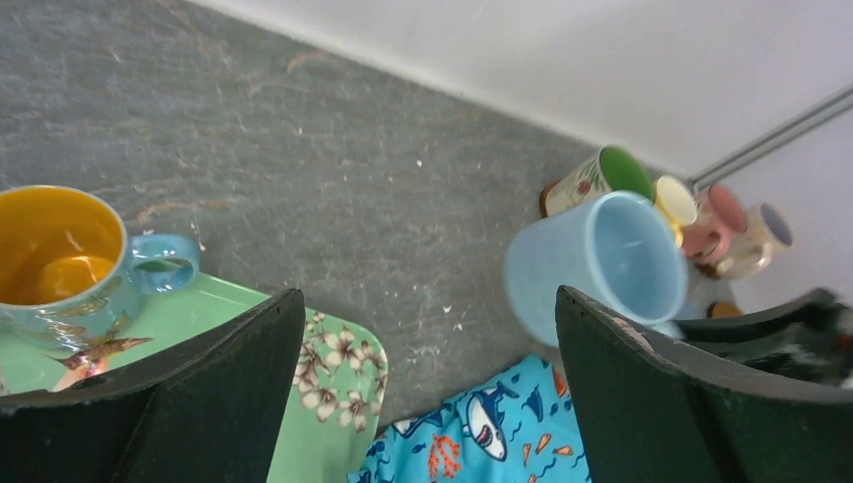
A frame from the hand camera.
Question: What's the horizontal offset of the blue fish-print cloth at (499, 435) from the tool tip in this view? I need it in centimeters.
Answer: Right: 6.6 cm.

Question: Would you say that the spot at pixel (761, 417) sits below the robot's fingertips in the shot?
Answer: Yes.

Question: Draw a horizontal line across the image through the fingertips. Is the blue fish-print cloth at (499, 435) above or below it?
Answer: Below.

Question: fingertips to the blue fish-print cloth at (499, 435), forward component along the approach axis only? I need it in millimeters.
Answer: 41 mm.

